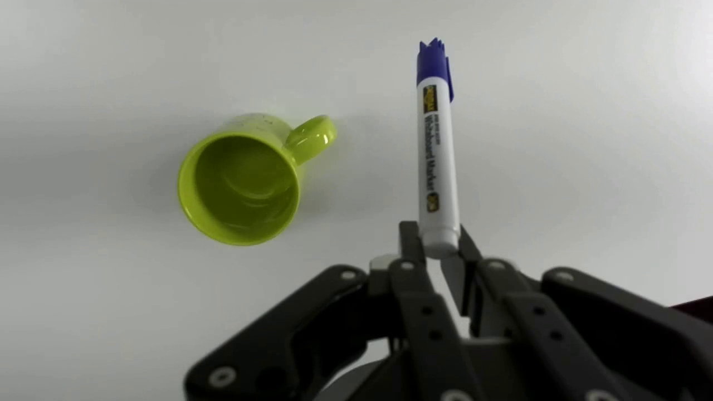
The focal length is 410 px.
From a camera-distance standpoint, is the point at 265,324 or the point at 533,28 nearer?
the point at 265,324

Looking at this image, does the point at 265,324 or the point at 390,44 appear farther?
the point at 390,44

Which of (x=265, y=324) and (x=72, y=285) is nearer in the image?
(x=265, y=324)

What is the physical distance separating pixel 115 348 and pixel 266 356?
44.4 centimetres

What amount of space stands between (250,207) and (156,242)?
11.0cm

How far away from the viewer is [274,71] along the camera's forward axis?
35.0 cm

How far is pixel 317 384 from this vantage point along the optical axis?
0.347ft

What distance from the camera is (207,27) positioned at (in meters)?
0.335

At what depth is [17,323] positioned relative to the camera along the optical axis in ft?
1.380

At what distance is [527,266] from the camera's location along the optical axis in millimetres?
440

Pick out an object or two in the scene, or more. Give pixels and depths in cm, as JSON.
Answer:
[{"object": "marker", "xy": [436, 161], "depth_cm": 16.4}, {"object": "white table", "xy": [585, 166], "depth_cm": 40.3}]

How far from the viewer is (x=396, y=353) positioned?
0.308ft

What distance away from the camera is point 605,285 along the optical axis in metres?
0.118

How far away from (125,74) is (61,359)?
1.044 feet

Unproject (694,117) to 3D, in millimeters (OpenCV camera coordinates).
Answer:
(322, -82, 393)

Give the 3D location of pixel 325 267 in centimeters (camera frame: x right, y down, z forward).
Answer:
(-3.4, 6.7, 42.3)

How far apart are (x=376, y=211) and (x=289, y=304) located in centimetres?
30.0

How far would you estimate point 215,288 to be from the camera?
423 millimetres
